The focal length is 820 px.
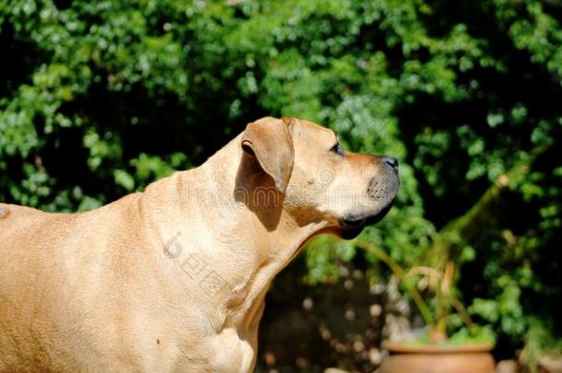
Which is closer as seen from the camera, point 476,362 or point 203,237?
point 203,237

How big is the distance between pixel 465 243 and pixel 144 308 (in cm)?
405

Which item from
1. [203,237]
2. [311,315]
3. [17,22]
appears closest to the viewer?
[203,237]

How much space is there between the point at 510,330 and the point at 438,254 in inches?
32.0

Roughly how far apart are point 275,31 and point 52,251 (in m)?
2.98

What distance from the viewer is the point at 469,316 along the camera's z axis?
6.69 meters

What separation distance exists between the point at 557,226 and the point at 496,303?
2.57ft

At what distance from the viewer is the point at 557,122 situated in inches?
250

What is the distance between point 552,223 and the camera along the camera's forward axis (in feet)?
21.1

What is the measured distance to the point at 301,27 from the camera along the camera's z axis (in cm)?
600

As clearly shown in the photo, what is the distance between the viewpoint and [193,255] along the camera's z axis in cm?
321

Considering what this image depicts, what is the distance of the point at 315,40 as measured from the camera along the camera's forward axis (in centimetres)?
605

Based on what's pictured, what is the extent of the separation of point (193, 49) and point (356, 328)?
290 centimetres

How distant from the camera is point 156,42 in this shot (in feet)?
18.4

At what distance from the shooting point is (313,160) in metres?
3.52

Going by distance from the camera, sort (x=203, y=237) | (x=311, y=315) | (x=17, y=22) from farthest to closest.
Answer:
(x=311, y=315) > (x=17, y=22) > (x=203, y=237)

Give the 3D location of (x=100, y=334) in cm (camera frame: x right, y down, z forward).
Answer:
(-68, 56, 310)

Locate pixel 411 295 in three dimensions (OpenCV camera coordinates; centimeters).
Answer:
(104, 87, 652)

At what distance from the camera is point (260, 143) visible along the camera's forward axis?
324cm

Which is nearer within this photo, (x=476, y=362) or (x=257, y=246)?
(x=257, y=246)

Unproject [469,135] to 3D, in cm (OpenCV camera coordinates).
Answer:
(151, -41, 655)

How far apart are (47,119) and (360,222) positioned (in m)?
2.95

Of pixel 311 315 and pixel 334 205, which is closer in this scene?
pixel 334 205
